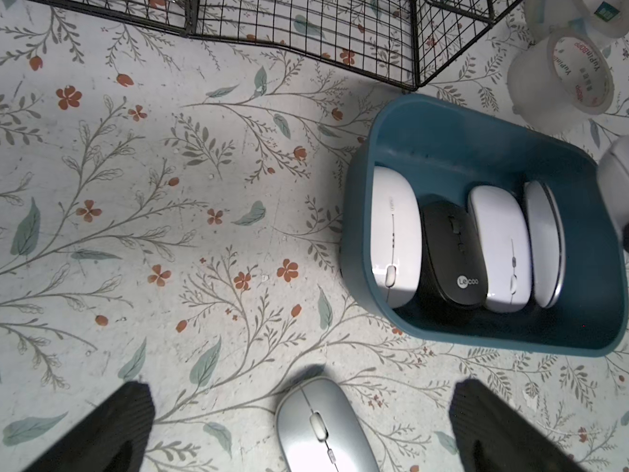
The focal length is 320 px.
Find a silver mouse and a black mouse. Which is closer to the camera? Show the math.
Silver mouse: at (331, 461), depth ≈ 20.9 cm
Black mouse: at (454, 273), depth ≈ 25.6 cm
Depths: 20.9 < 25.6
Answer: silver mouse
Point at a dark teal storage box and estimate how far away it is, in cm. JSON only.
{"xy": [445, 145], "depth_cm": 28.5}
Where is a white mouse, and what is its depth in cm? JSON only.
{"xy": [495, 210], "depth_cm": 29.3}
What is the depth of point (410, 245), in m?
0.249
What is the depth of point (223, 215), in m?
0.244
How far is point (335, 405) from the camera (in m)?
0.222
